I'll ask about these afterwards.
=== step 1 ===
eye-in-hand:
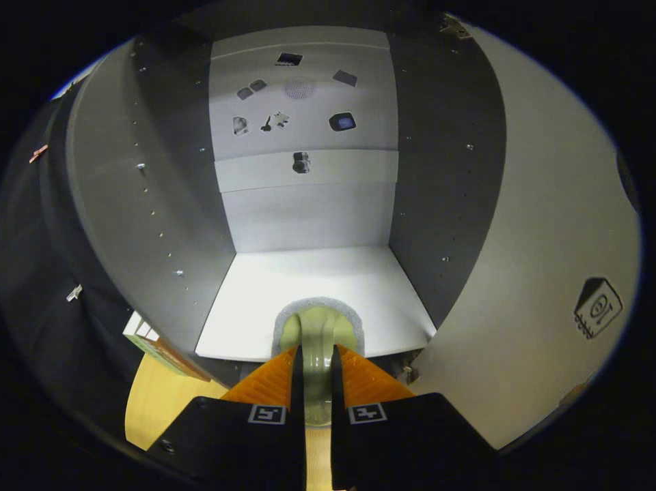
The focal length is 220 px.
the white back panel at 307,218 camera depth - 46.5 centimetres
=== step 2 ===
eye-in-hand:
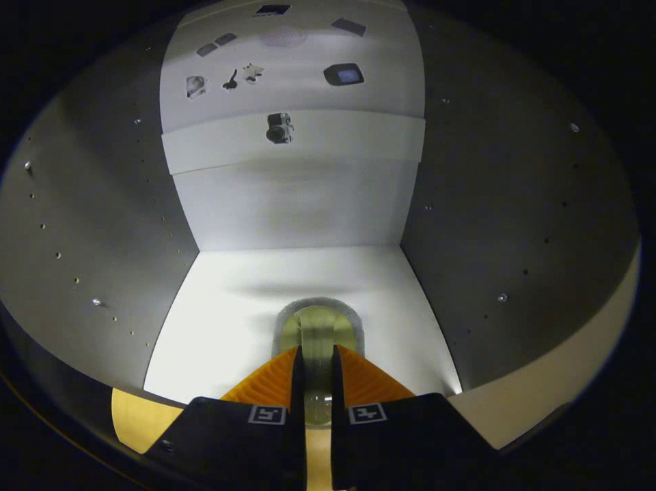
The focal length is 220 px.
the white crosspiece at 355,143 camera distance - 25.7 centimetres
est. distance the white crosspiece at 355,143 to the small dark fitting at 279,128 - 9.7 centimetres
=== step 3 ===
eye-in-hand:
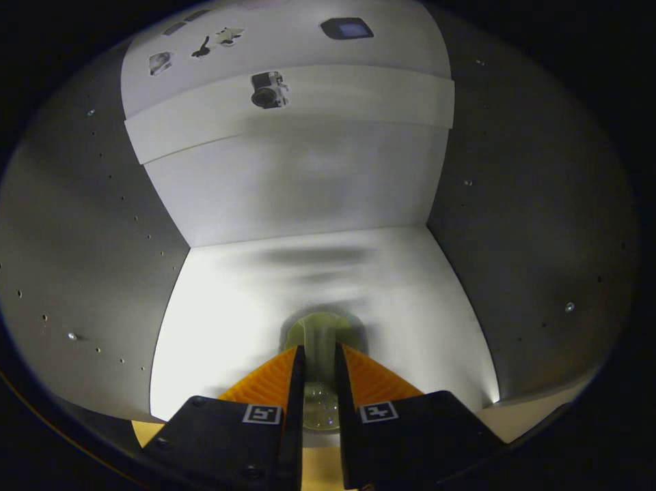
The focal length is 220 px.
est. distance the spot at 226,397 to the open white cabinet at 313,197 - 23.6 centimetres
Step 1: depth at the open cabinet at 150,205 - 19.0 centimetres
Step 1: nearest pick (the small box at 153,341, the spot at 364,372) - the spot at 364,372
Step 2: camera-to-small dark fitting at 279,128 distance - 23.8 centimetres
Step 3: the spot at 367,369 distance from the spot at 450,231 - 21.2 centimetres
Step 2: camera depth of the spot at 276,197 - 30.5 centimetres
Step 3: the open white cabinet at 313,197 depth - 25.6 centimetres
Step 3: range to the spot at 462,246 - 22.1 centimetres
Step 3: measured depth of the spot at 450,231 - 24.3 centimetres
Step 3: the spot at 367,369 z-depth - 10.5 centimetres
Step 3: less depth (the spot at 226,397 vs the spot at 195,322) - the spot at 226,397
